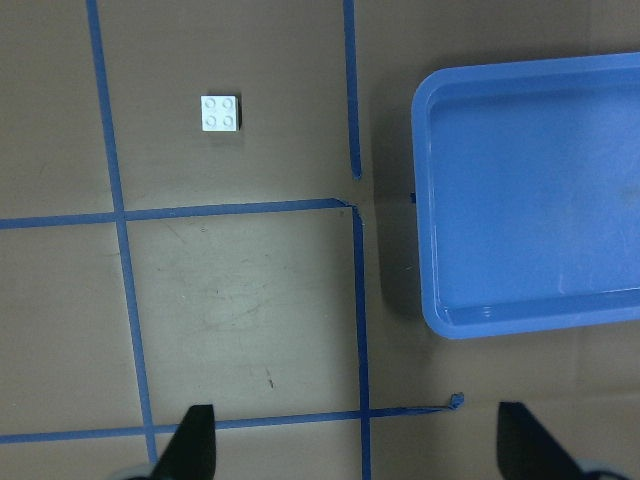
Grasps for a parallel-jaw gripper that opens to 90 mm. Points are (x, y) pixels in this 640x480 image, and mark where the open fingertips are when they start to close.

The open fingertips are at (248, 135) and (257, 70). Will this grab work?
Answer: No

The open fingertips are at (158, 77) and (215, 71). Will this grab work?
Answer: No

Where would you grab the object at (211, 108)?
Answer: [[192, 114], [249, 115]]

